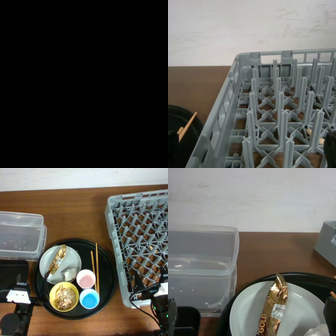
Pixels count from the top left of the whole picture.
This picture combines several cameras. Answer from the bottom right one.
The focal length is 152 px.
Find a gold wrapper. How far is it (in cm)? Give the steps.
Pixel: (276, 303)
Edges: (264, 303), (284, 309)
Size in the image = √((284 − 264)² + (309 − 303)²) = 21 px
Actual size ≈ 3.9 cm
Depth = focal length × actual size ÷ size in the image = 152 × 3.9 ÷ 21 = 28.2 cm
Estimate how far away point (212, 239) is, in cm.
39.5
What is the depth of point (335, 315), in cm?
8.3
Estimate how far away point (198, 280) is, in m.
0.234
